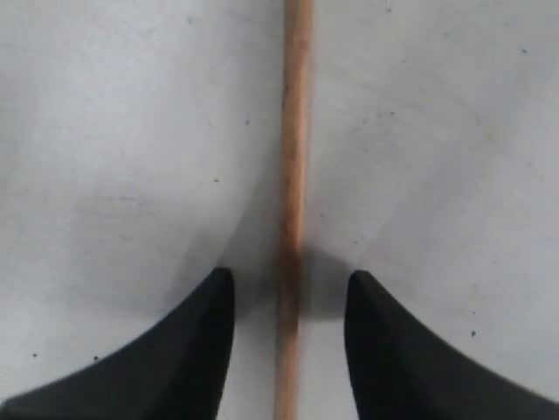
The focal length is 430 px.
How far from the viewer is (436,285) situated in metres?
0.120

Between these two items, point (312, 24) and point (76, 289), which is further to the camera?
point (76, 289)

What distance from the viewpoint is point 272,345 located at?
12.5 cm

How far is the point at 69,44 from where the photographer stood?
9.3 cm

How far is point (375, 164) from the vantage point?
0.107 meters

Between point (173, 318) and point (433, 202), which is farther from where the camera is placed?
point (433, 202)

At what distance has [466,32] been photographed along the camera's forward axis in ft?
0.316

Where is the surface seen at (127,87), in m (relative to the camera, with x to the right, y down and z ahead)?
(-0.034, -0.024, 0.097)

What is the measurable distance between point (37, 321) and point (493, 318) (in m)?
0.128

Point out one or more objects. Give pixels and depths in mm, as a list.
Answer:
- stray chopstick [295,131]: 103 mm

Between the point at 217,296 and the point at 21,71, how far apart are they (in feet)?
0.214

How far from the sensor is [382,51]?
0.097 metres

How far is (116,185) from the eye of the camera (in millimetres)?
105

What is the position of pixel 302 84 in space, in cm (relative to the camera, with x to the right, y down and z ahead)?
(0.5, -2.5, 9.9)

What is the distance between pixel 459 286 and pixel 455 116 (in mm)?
48

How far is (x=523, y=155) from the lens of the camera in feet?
0.353

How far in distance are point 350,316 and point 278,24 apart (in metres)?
0.072

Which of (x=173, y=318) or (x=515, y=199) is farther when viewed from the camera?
(x=515, y=199)
